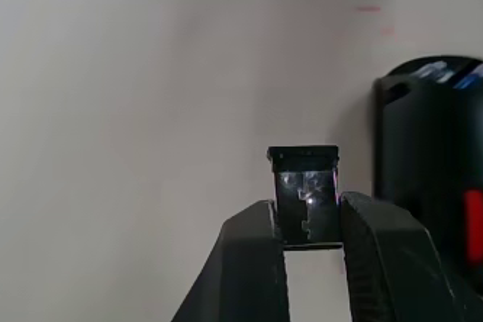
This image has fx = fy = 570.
(1) What's the range from the camera to the receiver, in centimeters? Round it.
Solution: ~10 cm
(2) how wide the receiver is, in centimeters? Round it.
Solution: ~1 cm
(3) Estimate the actual length of the receiver. In centimeters, please. Round it.
Solution: ~2 cm
